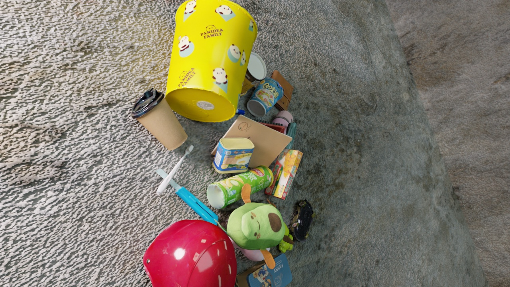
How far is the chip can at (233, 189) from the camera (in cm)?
102.8
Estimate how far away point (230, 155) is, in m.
0.982
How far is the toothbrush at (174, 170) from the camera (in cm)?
91.0
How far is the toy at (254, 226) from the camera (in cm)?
95.7
